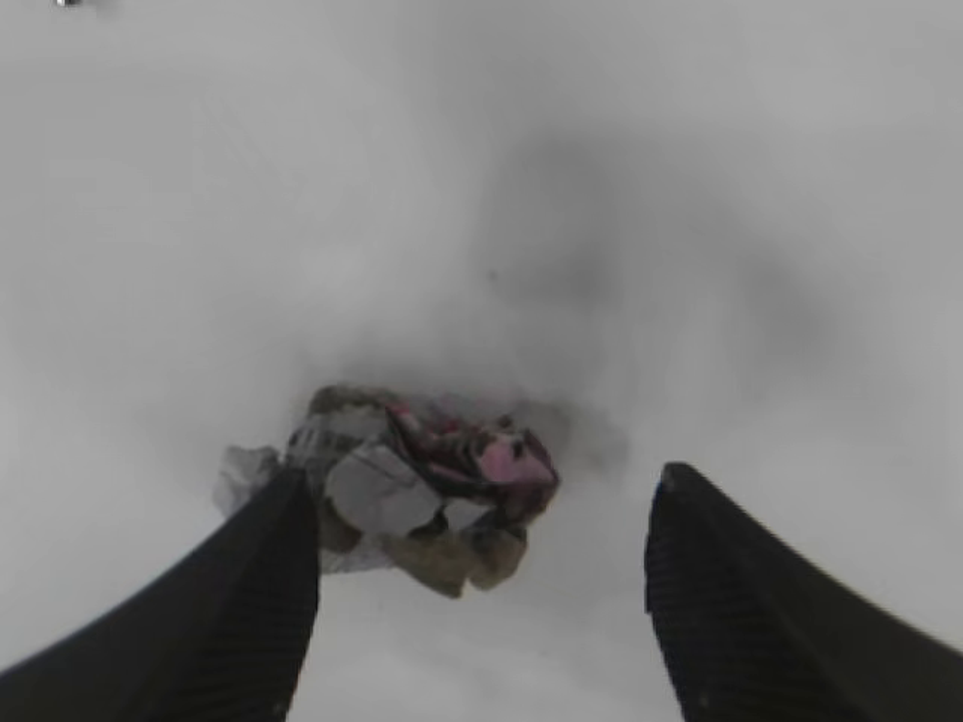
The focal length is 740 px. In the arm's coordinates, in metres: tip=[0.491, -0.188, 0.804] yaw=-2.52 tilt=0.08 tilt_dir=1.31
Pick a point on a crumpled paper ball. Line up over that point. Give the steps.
Crumpled paper ball: pixel (399, 506)
Where the gripper would land: (477, 487)
Gap right in the picture ~ -0.013 m
Gap up in the picture ~ -0.001 m
Picture right, in the arm's axes = (cos(yaw), sin(yaw)) = (cos(-2.52), sin(-2.52)) = (-0.813, -0.582)
Picture up, in the arm's axes = (-sin(yaw), cos(yaw)) = (0.582, -0.813)
Move = gap right * picture right + gap up * picture up = -0.013 * (-0.813, -0.582) + (-0.001) * (0.582, -0.813) = (0.010, 0.008) m
Goal = tip + move = (0.491, -0.188) + (0.010, 0.008) = (0.501, -0.180) m
Length of the move = sqrt(0.010**2 + 0.008**2) = 0.013 m
Lined up before the move (within 0.02 m)? 0.013 < 0.02, so yes
